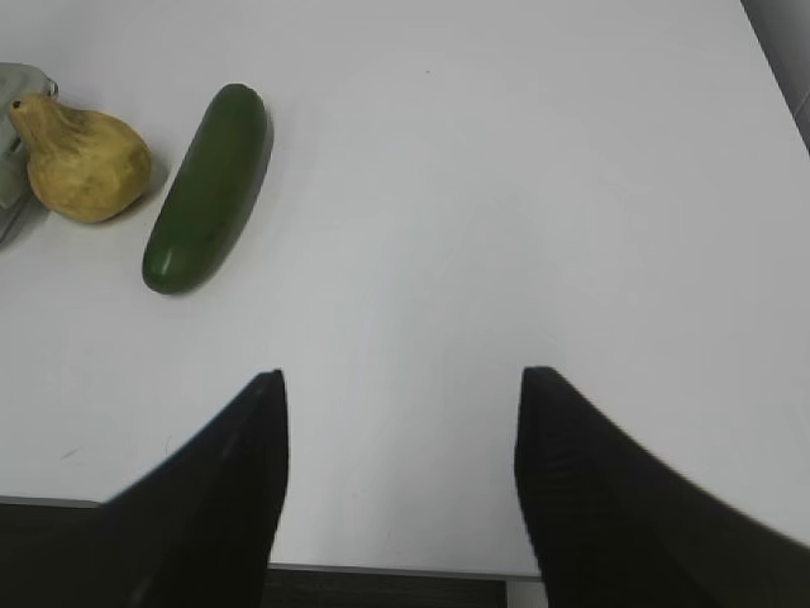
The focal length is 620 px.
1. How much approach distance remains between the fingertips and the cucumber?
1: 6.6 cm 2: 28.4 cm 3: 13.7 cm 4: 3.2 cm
2
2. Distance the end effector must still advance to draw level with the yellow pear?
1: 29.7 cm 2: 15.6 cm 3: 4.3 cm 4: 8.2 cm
1
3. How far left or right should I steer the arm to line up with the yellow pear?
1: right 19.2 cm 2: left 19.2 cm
2
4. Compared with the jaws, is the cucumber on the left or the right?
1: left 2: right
1
